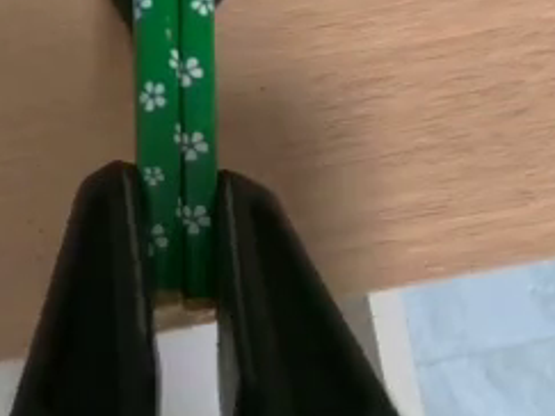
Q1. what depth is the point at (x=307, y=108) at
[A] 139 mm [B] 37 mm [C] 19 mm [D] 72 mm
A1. [A]

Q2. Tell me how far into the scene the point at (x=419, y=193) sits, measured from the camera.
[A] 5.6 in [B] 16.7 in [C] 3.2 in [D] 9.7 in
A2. [A]

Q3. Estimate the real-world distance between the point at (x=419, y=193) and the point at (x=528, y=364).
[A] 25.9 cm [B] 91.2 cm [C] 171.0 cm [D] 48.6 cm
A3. [B]

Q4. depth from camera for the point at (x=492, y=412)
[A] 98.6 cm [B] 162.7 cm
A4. [A]

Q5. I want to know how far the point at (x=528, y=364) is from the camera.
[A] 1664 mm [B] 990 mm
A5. [B]

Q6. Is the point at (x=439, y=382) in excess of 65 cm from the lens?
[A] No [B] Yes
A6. [B]

